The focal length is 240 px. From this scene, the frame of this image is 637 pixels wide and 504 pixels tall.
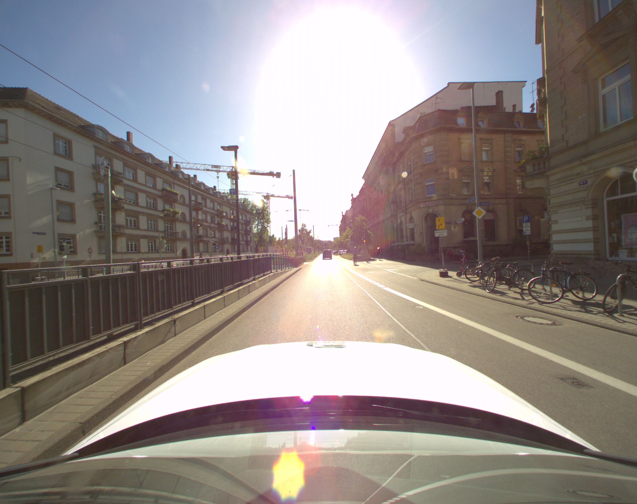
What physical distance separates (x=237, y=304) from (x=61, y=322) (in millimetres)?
3961

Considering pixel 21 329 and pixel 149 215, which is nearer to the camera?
pixel 21 329

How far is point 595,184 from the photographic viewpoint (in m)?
9.02

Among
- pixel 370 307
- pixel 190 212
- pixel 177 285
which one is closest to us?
pixel 177 285

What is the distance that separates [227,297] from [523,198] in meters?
31.4

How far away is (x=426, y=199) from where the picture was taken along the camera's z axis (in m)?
25.1

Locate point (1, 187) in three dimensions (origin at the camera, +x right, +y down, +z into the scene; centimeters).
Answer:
(-2734, -525, 2029)

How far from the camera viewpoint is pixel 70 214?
24075 mm

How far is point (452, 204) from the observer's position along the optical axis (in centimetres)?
2421

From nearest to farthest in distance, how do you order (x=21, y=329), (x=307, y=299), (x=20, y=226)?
(x=21, y=329), (x=307, y=299), (x=20, y=226)

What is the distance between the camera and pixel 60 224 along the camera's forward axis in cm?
2298

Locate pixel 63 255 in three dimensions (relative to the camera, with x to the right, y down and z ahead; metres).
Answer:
(-25.16, 0.45, 23.15)

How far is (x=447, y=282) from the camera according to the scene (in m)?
10.1

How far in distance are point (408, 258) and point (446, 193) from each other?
294 inches

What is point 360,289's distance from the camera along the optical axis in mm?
9047

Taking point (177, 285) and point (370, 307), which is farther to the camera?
point (370, 307)

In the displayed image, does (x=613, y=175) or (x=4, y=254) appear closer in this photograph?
(x=613, y=175)

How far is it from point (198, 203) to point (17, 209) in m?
28.0

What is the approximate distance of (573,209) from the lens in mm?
9787

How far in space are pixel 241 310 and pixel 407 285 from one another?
22.4ft

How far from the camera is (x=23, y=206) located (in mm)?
20509

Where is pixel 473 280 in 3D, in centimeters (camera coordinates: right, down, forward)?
(635, 126, 1005)

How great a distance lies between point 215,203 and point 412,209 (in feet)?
149
